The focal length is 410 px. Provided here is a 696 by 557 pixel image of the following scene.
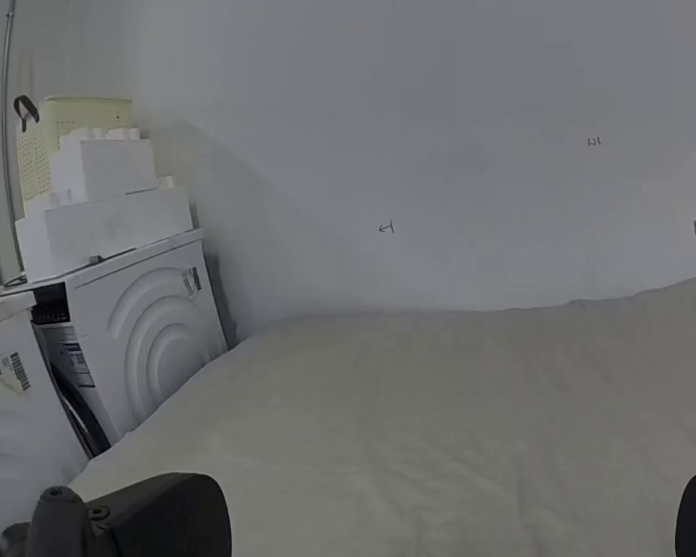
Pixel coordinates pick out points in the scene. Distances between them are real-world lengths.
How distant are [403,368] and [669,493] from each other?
22.83 inches

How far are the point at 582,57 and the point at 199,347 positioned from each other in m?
1.445

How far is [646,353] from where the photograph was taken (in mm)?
656

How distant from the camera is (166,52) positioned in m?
1.322

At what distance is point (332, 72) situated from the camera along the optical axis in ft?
3.814

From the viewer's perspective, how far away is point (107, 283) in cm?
91.5

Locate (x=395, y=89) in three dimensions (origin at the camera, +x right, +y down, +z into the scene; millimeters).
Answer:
(120, -558, 1119)

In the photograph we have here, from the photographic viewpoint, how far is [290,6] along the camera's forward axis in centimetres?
114.5

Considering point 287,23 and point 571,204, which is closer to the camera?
point 571,204

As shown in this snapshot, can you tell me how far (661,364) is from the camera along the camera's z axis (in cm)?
60.2

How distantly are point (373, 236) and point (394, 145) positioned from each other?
0.934ft

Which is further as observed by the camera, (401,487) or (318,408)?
(318,408)

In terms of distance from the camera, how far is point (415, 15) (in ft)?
3.416

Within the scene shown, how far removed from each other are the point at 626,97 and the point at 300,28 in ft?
3.385

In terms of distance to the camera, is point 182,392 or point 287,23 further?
point 287,23

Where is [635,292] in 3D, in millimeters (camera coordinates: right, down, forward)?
(879, 47, 1039)

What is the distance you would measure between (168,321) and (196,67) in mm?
874

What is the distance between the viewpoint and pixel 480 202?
3.703 ft

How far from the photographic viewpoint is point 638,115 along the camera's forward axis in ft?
2.992

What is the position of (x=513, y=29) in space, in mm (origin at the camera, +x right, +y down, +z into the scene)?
(438, -731, 967)

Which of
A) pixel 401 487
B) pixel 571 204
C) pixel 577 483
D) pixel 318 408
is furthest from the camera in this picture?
pixel 571 204

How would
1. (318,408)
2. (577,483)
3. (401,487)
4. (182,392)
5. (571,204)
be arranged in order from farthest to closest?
(571,204) > (182,392) > (318,408) > (401,487) > (577,483)

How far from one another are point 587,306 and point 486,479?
69.9 cm
